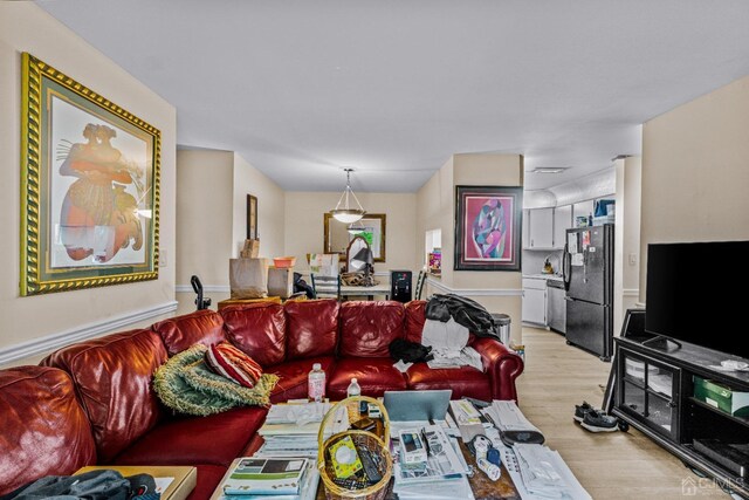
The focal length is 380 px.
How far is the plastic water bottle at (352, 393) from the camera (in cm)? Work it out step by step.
Edge pixels: (353, 377), (353, 421)
Physical size ≈ 22.1 cm
Size in pixels = 421 - 377 = 44 px
Depth = focal length · physical size / size in pixels = 380 · 22.1 / 44 = 190.9 cm
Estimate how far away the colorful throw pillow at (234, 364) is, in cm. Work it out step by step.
Edge pixels: (207, 347), (258, 381)
Physical size ≈ 36.6 cm
Size in pixels = √((258 - 207)² + (381 - 347)²) = 61 px
Depth = focal length · physical size / size in pixels = 380 · 36.6 / 61 = 228.0 cm
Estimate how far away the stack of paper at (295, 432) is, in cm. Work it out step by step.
Edge pixels: (261, 425), (348, 427)
Physical size ≈ 36.6 cm
Size in pixels = √((348 - 261)² + (427 - 425)²) = 87 px
Depth = focal length · physical size / size in pixels = 380 · 36.6 / 87 = 159.9 cm
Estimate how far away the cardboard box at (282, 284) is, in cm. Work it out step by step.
Edge pixels: (282, 267), (282, 298)
Physical size ≈ 35.4 cm
Size in pixels = 298 - 267 = 31 px
Depth = focal length · physical size / size in pixels = 380 · 35.4 / 31 = 433.9 cm
